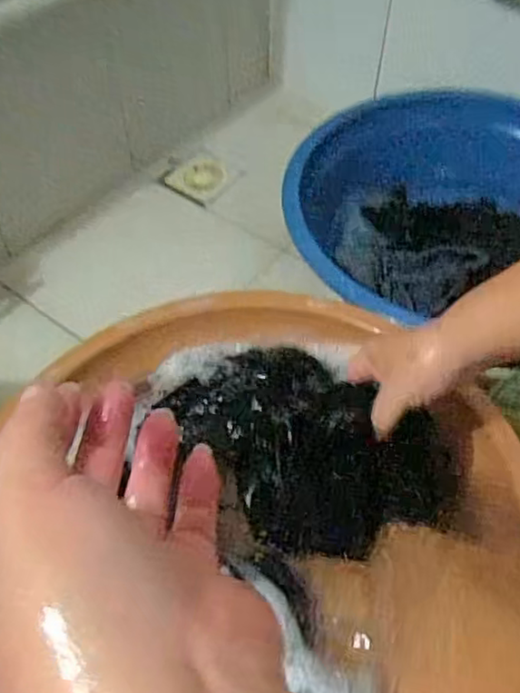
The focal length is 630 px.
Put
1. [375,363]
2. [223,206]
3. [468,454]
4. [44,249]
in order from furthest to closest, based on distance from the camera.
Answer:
[223,206]
[44,249]
[468,454]
[375,363]

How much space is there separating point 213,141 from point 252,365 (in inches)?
26.74

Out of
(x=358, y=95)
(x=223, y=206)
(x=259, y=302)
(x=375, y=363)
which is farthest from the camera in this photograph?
(x=358, y=95)

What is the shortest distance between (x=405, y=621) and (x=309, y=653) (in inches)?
3.15

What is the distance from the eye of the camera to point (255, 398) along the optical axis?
0.646m

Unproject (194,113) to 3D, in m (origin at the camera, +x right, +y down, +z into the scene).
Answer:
(-0.123, -0.436, 1.163)

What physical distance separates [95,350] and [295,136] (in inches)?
28.75

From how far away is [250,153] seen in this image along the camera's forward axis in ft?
4.037

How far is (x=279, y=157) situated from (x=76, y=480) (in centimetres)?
114.2

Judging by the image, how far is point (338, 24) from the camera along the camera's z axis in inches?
39.98

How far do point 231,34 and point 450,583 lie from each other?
906 mm

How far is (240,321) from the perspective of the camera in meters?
0.685

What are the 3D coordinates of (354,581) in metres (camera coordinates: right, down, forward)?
(0.078, 0.193, 0.539)

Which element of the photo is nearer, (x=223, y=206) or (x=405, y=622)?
(x=405, y=622)

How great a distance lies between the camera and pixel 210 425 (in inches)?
24.95

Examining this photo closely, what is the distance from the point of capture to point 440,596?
0.526 meters

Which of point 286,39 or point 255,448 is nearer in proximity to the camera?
point 255,448

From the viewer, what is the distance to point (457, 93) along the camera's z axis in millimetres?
923

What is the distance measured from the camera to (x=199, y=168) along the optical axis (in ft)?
3.543

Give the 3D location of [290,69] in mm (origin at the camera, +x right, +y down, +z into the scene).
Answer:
(55, -496, 1098)

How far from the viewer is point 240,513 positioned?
0.579m

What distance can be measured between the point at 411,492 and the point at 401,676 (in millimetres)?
151

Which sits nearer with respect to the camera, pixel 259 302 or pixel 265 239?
pixel 259 302
